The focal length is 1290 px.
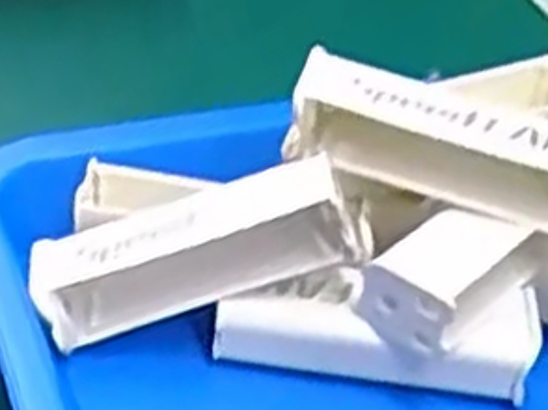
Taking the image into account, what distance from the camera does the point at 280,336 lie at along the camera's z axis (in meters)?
0.41

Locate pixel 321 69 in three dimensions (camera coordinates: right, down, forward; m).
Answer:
(0.015, -0.044, 0.415)

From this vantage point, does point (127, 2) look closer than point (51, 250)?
No

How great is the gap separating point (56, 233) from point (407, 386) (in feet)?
0.41

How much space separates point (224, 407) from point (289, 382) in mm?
23

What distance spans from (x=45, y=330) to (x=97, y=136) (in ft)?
0.29

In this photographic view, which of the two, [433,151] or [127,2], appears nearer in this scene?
[433,151]

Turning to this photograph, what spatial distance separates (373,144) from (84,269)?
101 millimetres

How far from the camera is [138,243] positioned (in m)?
0.41

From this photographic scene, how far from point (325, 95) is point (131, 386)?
0.373 ft

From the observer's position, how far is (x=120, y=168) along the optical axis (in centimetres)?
45.4

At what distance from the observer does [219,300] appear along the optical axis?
40.9 centimetres

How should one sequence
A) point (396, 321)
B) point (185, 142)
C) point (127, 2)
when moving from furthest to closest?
point (127, 2), point (185, 142), point (396, 321)

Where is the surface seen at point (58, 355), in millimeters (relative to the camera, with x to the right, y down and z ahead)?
(-69, 48, 414)

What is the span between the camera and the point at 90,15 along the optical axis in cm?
67.6

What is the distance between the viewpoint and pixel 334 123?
0.42 metres

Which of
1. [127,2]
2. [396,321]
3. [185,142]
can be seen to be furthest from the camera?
[127,2]

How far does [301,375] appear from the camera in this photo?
41.9 centimetres

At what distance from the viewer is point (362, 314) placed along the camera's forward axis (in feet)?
1.35

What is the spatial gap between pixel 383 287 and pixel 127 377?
8.9 cm

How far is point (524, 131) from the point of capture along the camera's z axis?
414mm

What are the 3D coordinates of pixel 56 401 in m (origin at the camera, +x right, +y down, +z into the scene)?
(-0.071, 0.065, 0.423)
